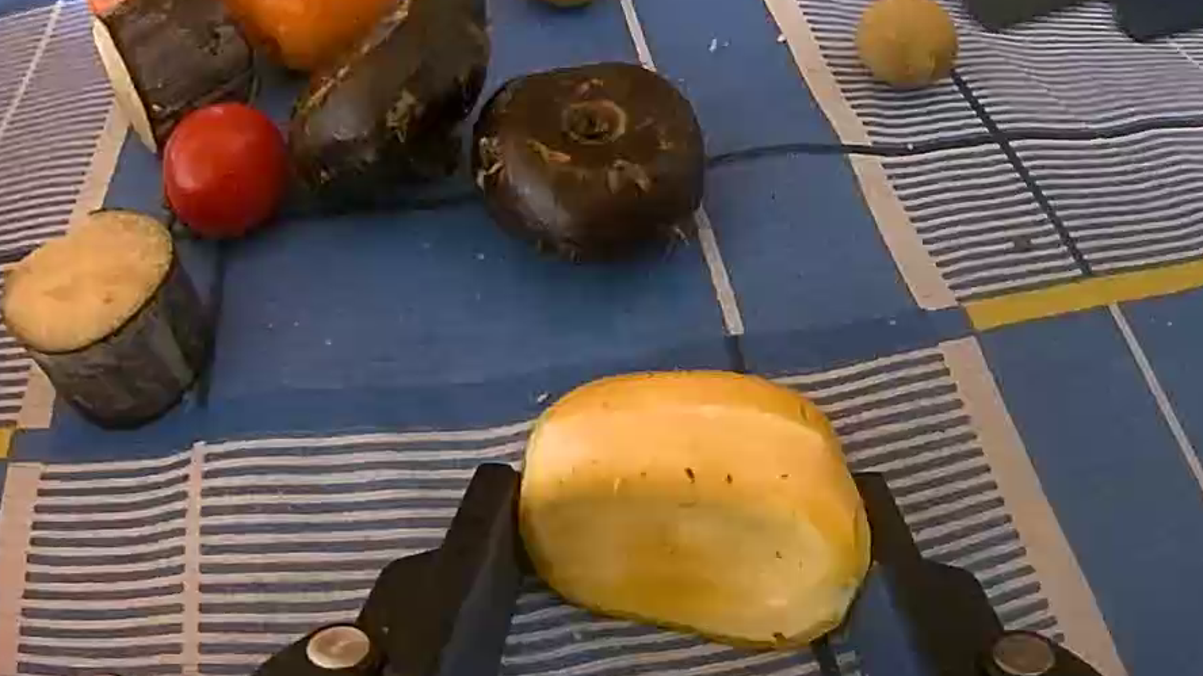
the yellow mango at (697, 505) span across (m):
0.045
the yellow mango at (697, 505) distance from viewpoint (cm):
9.9
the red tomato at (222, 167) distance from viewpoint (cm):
14.0
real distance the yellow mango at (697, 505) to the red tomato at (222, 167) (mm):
109
